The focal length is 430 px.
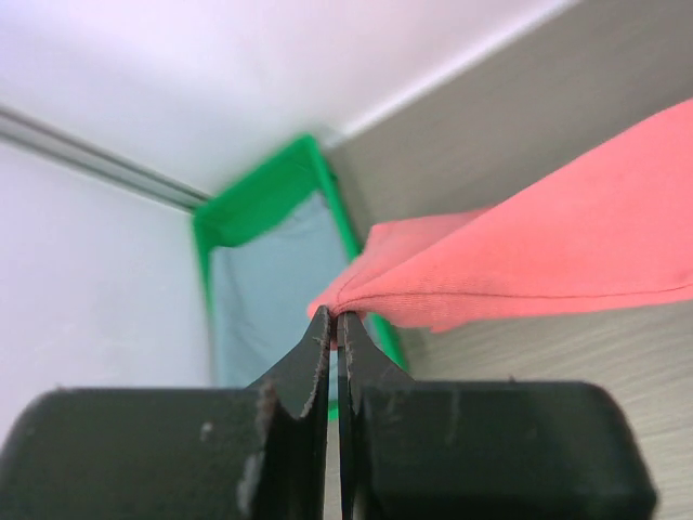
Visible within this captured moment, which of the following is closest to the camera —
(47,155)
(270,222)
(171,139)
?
(47,155)

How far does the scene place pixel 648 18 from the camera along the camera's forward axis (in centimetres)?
46.6

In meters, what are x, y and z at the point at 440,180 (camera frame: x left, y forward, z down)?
(-0.119, 0.547, -0.106)

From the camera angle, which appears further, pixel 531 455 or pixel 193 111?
pixel 193 111

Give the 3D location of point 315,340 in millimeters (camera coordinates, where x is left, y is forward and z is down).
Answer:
(8, 109, 20)

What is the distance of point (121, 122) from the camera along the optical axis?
0.512 meters

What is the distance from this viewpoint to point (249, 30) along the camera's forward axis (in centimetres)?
45.1

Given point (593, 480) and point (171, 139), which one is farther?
point (171, 139)

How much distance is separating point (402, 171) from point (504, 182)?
0.444ft

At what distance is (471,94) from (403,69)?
0.096 meters

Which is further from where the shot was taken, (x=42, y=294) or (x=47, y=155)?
(x=47, y=155)

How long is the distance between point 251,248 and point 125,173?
19.9 centimetres

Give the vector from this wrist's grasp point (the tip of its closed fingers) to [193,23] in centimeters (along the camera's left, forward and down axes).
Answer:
(15.3, 27.7, -26.0)

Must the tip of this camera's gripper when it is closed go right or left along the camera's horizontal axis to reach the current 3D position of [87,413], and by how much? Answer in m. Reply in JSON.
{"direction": "left", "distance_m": 0.017}

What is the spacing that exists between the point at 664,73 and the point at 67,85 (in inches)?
25.01

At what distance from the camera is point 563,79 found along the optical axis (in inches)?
19.56

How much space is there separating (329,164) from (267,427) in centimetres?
62.3

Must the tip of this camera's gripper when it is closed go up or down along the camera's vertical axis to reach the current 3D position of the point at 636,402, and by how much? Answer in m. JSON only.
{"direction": "down", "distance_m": 0.117}

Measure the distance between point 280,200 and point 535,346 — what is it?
414 millimetres

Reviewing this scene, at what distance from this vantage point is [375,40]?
0.510 meters

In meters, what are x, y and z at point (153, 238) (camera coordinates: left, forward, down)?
(0.270, 0.587, -0.033)

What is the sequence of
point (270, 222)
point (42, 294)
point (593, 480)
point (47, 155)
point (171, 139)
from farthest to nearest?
point (270, 222) > point (171, 139) > point (47, 155) > point (42, 294) > point (593, 480)

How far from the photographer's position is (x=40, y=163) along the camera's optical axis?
1.585 ft

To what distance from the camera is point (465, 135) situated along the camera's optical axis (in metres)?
0.543

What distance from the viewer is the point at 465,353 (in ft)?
1.610

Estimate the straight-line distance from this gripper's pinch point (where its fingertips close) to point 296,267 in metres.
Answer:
0.461

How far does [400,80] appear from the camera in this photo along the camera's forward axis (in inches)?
22.88
